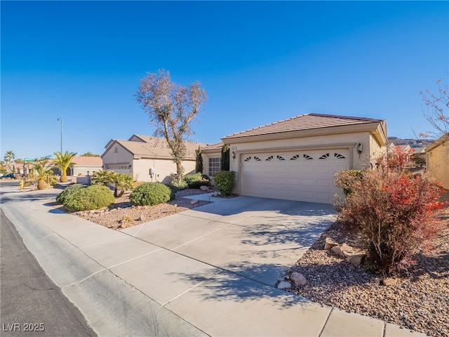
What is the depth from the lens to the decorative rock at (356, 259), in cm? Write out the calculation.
Edges: (346, 258), (363, 258)
Physical size across the line of sight ≈ 30.8 cm
Apparent size = 363 − 346 = 17 px
Focal length ≈ 210 px
Depth = focal length × physical size / apparent size = 210 × 30.8 / 17 = 380.5 cm
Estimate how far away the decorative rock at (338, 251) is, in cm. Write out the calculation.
Edges: (336, 246), (342, 258)
Physical size across the line of sight ≈ 28.0 cm
Apparent size = √((342 − 336)² + (258 − 246)²) = 13 px
Depth = focal length × physical size / apparent size = 210 × 28.0 / 13 = 452.3 cm
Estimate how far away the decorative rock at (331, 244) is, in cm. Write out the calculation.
Edges: (324, 244), (338, 244)
Physical size across the line of sight ≈ 30.8 cm
Apparent size = 338 − 324 = 14 px
Depth = focal length × physical size / apparent size = 210 × 30.8 / 14 = 462.0 cm
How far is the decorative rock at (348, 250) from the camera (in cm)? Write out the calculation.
Edges: (342, 243), (349, 255)
Physical size across the line of sight ≈ 29.4 cm
Apparent size = √((349 − 342)² + (255 − 243)²) = 14 px
Depth = focal length × physical size / apparent size = 210 × 29.4 / 14 = 441.0 cm
